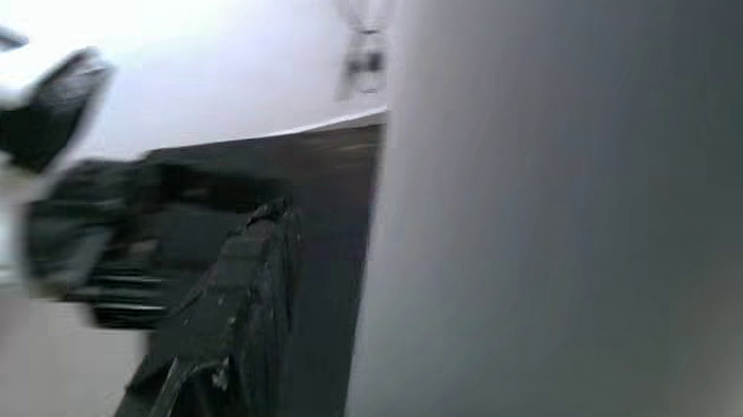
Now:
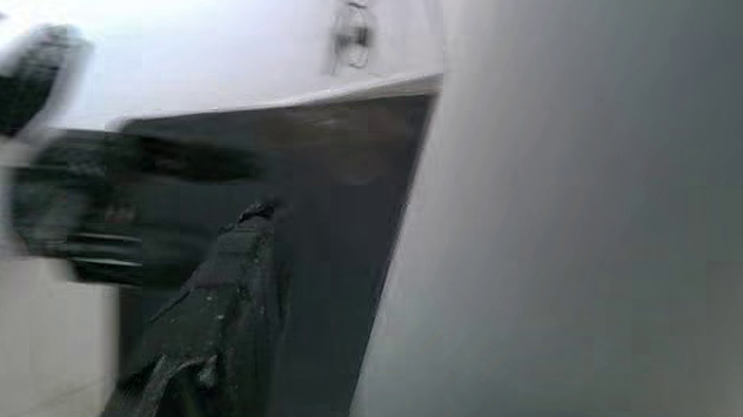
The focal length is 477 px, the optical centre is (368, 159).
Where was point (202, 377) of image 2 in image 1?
on the gripper
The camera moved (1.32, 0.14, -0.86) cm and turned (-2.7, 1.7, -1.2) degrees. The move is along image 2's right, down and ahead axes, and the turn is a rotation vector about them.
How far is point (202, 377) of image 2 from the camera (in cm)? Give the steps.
Same point in image 1: it moves with the camera, so can't triangulate
Depth by eye ≈ 6.2 cm
